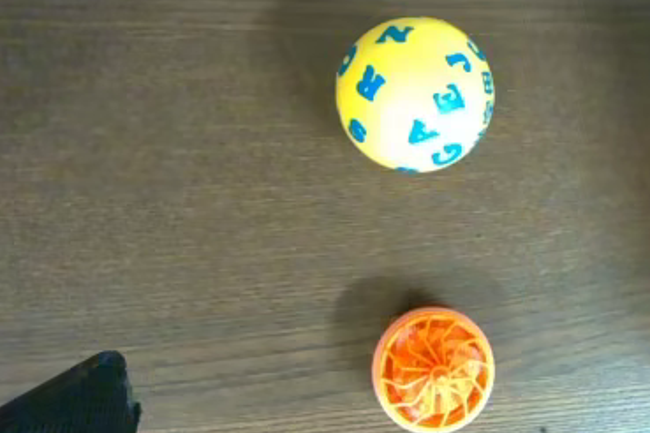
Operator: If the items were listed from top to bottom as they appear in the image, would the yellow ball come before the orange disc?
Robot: yes
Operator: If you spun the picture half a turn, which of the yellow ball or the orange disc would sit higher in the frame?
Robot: the orange disc
